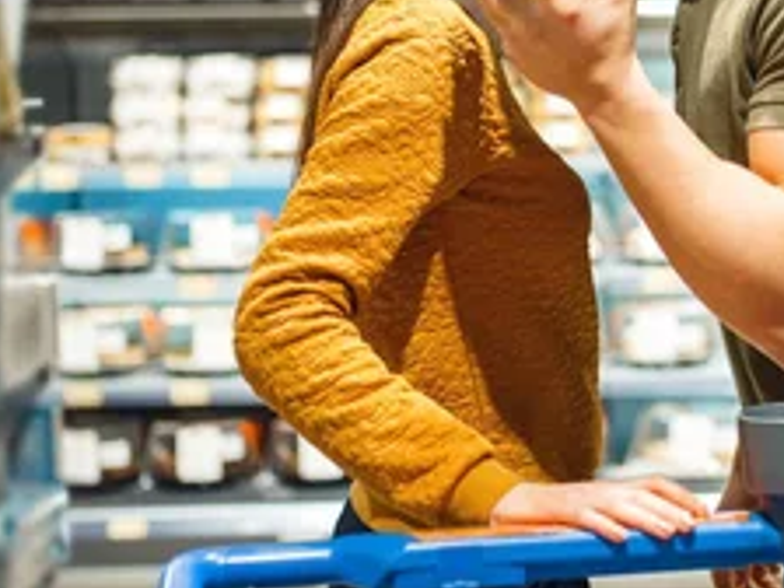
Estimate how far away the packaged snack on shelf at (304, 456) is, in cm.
506.6
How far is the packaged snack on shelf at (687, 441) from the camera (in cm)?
508.2
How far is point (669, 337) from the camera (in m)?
5.062
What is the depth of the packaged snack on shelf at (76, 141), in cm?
496.9
